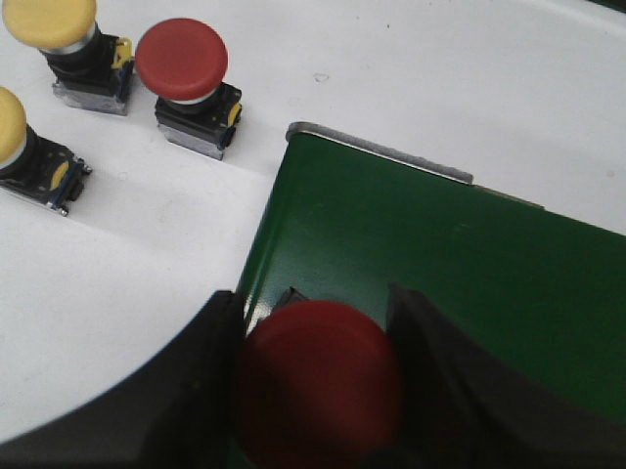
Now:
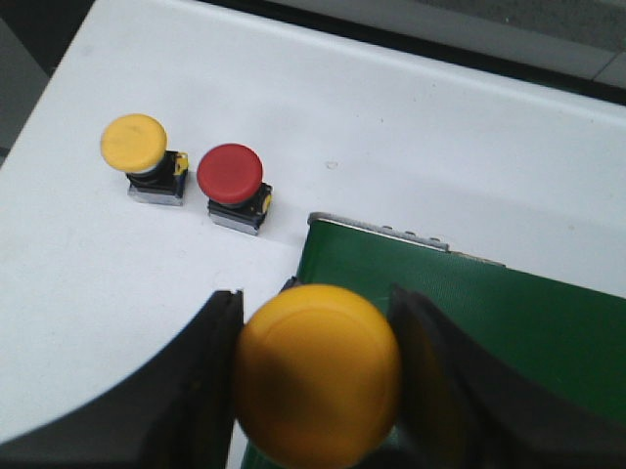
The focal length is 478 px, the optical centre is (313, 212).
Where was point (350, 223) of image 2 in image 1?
[343, 139]
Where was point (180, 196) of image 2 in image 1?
[123, 101]
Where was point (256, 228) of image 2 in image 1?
[220, 148]
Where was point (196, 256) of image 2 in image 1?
[141, 180]
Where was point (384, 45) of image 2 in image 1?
out of view
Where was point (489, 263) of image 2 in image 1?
[524, 201]
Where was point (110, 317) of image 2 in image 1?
[24, 250]
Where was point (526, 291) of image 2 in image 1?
[569, 241]
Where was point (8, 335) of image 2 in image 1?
out of view
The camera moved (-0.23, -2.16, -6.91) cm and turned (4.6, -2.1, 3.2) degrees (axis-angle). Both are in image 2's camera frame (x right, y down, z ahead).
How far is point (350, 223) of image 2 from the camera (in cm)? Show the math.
In image 1: (343, 139)
Lens distortion: small
Without the rotation = (343, 139) rotated by (-4.6, 2.1, -3.2) degrees = (357, 176)
Shift in y = 176 - 223 = -47 px
Pixels from centre = 176 - 212 = -36 px
Depth = (focal length * move down - pixels from centre * move ahead) / shift = (478 * (-2.16) - (-36) * (-6.91)) / (-47) = (-1032.48 - 248.76) / (-47) = -1281.24 / (-47) = 27.3 cm
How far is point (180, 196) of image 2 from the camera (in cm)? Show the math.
In image 1: (123, 101)
Lens distortion: small
Without the rotation = (123, 101) rotated by (-4.6, 2.1, -3.2) degrees = (141, 152)
Shift in y = 152 - 196 = -44 px
Pixels from centre = 152 - 212 = -60 px
Depth = (focal length * move down - pixels from centre * move ahead) / shift = (478 * (-2.16) - (-60) * (-6.91)) / (-44) = (-1032.48 - 414.6) / (-44) = -1447.08 / (-44) = 32.9 cm
